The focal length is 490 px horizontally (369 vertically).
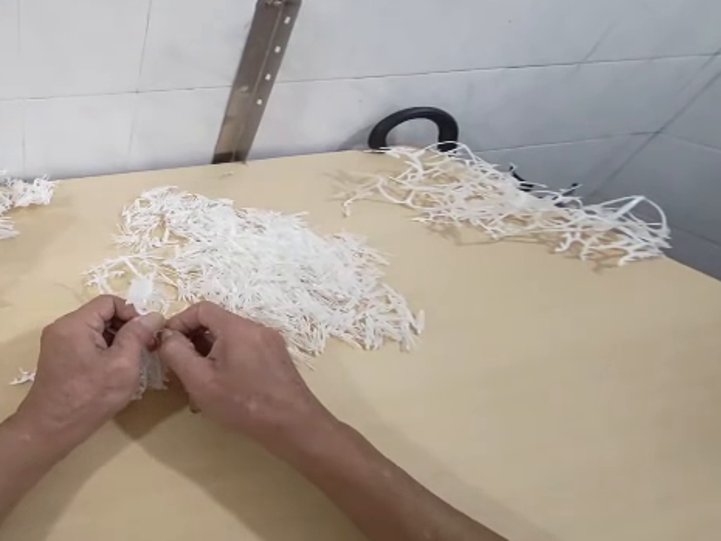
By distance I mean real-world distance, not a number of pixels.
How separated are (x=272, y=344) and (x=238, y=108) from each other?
449 mm

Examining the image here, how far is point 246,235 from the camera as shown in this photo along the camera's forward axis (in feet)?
1.823

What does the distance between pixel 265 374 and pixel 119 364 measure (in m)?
0.092

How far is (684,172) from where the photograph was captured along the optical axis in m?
1.643

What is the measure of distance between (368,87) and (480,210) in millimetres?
263

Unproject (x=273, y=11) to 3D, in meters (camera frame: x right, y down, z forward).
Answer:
(-0.061, -0.385, 0.560)

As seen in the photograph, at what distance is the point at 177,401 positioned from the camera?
39.7 cm

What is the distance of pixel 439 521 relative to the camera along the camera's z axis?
35.6 cm

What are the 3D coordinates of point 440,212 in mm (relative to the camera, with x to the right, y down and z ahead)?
(92, -96, 756)

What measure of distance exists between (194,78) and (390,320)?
407 millimetres

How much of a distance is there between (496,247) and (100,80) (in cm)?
51.6

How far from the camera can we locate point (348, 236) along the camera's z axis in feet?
2.112

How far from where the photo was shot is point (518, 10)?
0.826 meters

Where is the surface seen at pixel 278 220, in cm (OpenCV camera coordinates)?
(-7.3, -6.8, 61.9)

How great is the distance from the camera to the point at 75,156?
0.567 m

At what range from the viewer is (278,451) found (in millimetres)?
347

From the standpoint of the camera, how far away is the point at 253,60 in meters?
0.608
